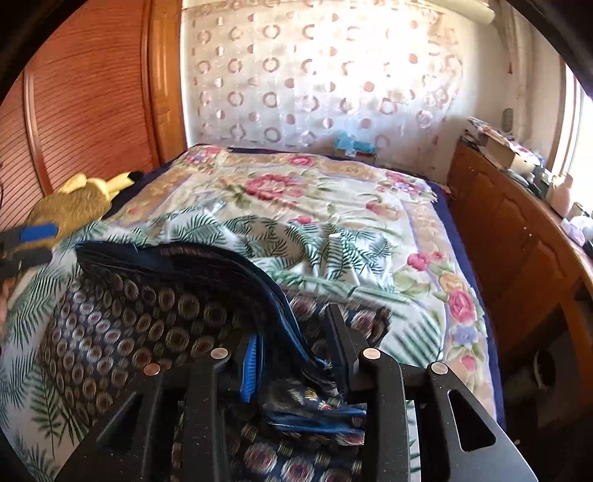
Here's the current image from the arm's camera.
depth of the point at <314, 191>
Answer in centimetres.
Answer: Approx. 101.3cm
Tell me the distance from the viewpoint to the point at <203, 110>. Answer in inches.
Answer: Approx. 66.9in
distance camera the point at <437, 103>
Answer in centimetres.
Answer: Approx. 126.3cm
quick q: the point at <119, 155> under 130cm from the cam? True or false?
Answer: True
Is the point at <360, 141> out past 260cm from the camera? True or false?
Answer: False
